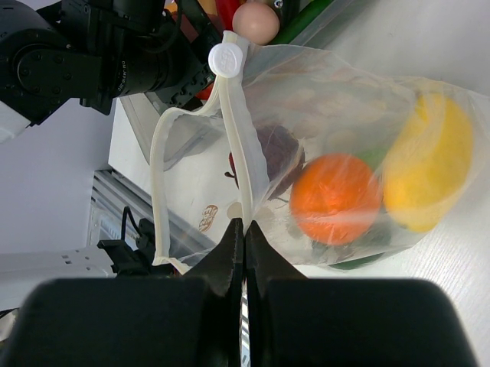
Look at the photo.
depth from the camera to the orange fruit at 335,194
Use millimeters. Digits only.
253
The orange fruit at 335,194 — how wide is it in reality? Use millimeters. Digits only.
75
